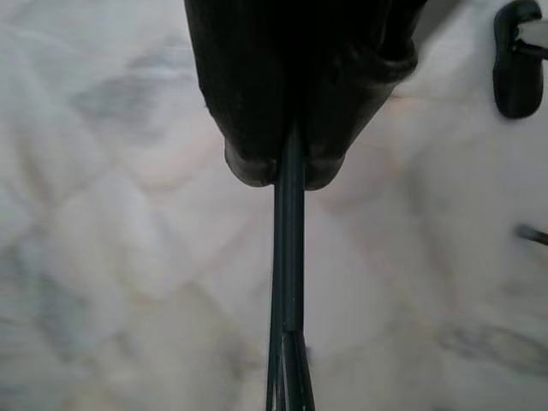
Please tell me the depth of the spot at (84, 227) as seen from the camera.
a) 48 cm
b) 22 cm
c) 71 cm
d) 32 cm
c)
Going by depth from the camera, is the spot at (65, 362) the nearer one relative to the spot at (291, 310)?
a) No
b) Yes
a)
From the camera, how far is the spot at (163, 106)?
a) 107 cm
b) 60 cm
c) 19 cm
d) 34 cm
b)
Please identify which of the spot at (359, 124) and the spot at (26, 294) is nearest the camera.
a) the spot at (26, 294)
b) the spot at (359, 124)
b)
